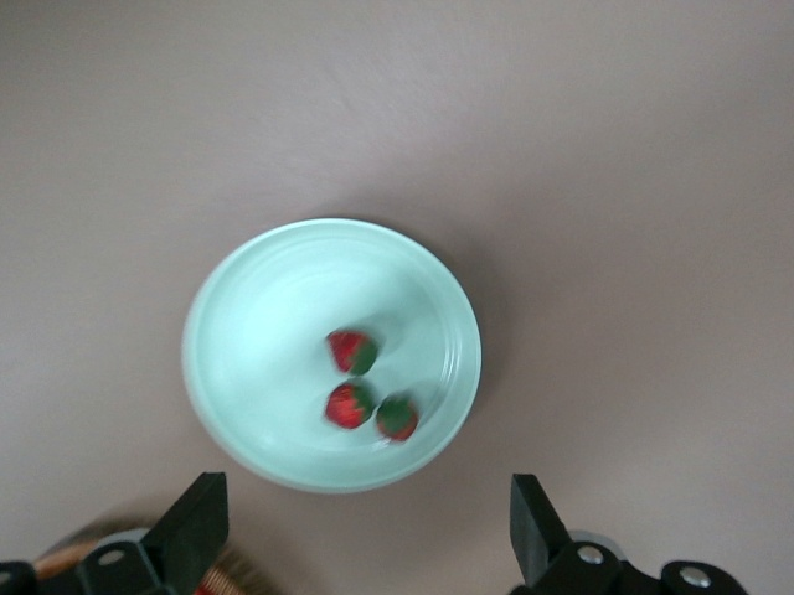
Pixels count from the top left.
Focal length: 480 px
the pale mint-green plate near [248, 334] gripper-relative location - 96 mm left, then 25 mm up, then 174 mm forward
